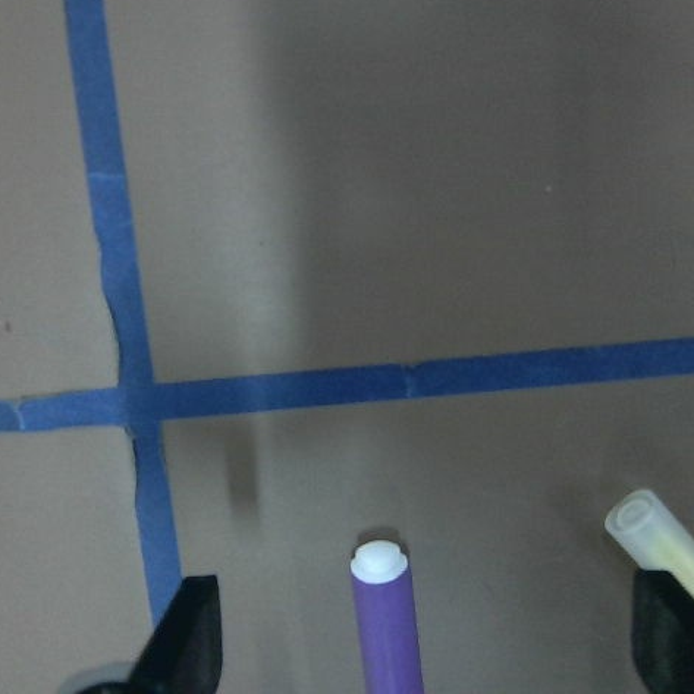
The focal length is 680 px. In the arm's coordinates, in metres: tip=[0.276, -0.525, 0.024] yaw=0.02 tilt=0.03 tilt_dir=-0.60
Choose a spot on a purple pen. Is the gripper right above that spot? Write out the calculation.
Purple pen: at (388, 622)
Where the gripper would land: (413, 540)
Error right in the picture ≈ -0.007 m
Error up in the picture ≈ -0.020 m
Picture right, in the arm's axes = (cos(yaw), sin(yaw)) = (cos(0.02), sin(0.02)) = (1.000, 0.020)
Picture up, in the arm's axes = (-sin(yaw), cos(yaw)) = (-0.020, 1.000)
Move = error right · picture right + error up · picture up = -0.007 · (1.000, 0.020) + (-0.020) · (-0.020, 1.000) = (-0.007, -0.020) m
Target = tip + move = (0.276, -0.525) + (-0.007, -0.020) = (0.269, -0.545) m
Length of the move = √((-0.007)² + (-0.020)²) = 0.021 m
Lined up (within 0.02 m)? 0.021 ≥ 0.02, so no
